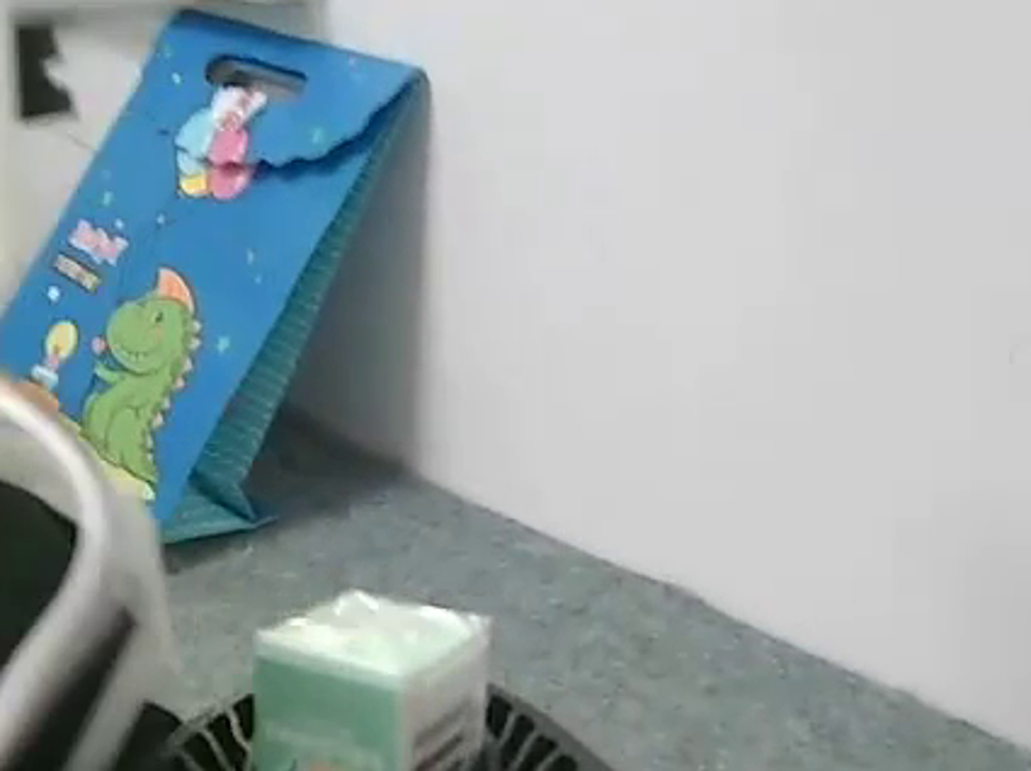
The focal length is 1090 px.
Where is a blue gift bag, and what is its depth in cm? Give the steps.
Position in the image: (200, 260)
Endpoints: (112, 459), (279, 35)
Apparent size = √((279 - 112)² + (459 - 35)²) = 456 px
True size ≈ 24.0 cm
Distance from the camera = focal length · true size / apparent size = 1090 · 24.0 / 456 = 57.4 cm
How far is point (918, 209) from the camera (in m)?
0.391
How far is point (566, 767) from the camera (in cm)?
10.9
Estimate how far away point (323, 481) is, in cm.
61.2
